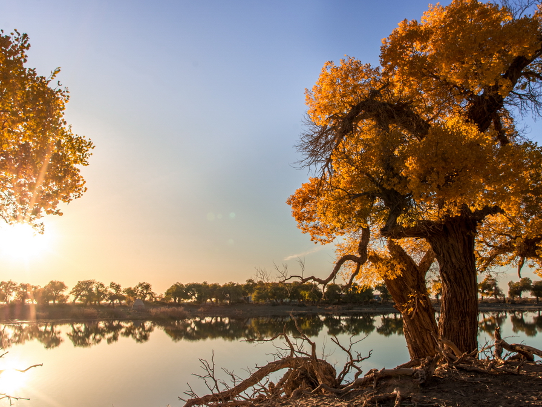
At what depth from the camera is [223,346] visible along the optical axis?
2785 centimetres

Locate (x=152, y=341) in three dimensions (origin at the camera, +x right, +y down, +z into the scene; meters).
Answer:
(-10.69, 12.53, 33.09)

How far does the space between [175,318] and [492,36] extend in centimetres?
6475

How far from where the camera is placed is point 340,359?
64.8ft

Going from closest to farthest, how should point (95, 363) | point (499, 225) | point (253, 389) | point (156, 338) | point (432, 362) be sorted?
1. point (432, 362)
2. point (253, 389)
3. point (499, 225)
4. point (95, 363)
5. point (156, 338)

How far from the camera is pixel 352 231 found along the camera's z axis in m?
8.79

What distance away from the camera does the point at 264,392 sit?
24.1 ft

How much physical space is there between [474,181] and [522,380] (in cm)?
308

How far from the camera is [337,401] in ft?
14.8

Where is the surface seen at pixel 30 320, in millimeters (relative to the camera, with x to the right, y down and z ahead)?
(-34778, 16931, 53488)

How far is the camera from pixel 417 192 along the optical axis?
6382 millimetres

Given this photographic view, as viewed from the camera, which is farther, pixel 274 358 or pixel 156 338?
pixel 156 338

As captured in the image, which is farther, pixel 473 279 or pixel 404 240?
pixel 404 240

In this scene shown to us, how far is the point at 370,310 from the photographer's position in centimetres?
7234

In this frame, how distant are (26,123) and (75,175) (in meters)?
1.70

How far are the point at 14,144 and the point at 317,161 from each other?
6.67m

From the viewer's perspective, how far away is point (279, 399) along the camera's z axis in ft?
18.5

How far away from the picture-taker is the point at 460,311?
24.2ft

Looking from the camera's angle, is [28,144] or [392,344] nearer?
[28,144]

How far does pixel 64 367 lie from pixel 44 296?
71094 mm

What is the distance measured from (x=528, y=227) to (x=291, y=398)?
5469 mm

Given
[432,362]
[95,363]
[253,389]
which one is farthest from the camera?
[95,363]

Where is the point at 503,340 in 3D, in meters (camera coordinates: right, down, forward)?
(3.52, 2.07, 5.31)
